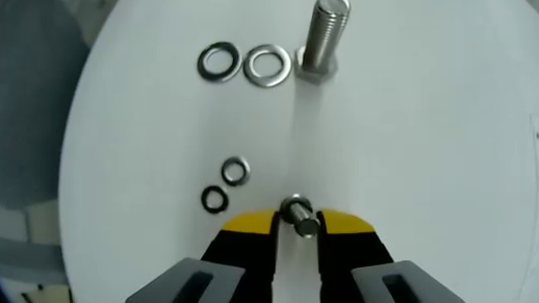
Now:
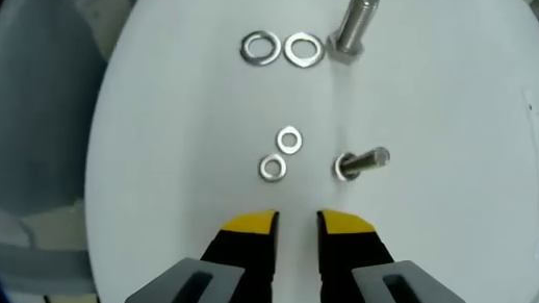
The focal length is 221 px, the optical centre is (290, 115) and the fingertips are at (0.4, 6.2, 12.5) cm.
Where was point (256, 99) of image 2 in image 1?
[208, 121]
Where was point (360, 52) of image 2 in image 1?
[333, 70]
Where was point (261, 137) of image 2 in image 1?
[209, 165]
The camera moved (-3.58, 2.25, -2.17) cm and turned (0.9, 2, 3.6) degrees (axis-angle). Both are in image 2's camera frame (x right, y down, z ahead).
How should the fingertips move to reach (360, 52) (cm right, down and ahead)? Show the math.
Match in image 1: (333, 70)
Lens distortion: too large to triangulate
Depth ~ 17.7 cm
Right of the camera ~ 6.0 cm
Down from the camera ~ -5.3 cm
Offset = (right, down, depth) - fingertips = (6.0, -5.3, 17.7) - (0.4, 6.2, 12.5) = (5.6, -11.5, 5.2) cm
Between the fingers? no
